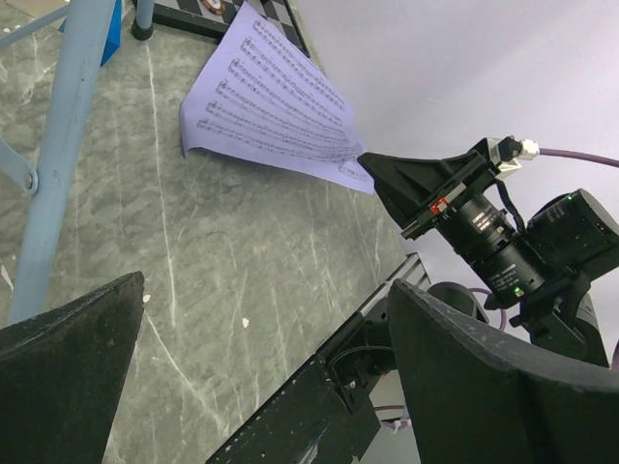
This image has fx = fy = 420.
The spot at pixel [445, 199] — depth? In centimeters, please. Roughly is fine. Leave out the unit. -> 40
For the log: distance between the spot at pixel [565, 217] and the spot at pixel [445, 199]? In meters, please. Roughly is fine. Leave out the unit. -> 0.10
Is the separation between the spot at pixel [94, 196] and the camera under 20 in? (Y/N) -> Y
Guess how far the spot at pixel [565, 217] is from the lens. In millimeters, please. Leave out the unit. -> 383
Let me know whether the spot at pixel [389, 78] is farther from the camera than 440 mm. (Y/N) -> Y
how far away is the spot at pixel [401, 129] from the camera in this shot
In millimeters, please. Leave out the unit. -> 743
